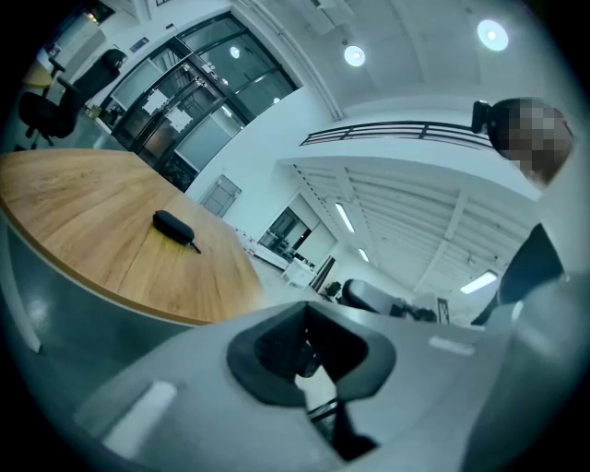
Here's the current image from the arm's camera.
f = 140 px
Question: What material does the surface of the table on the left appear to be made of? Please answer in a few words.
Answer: Light brown wood.

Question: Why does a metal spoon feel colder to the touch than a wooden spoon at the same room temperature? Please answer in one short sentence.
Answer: Metal conducts heat away from the hand faster than wood does.

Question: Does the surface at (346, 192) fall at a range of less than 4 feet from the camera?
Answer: No.

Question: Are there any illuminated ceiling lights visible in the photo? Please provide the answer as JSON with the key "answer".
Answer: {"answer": "yes"}

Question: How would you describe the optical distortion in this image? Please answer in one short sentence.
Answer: The image shows strong fisheye distortion, with curved lines and dark corners.

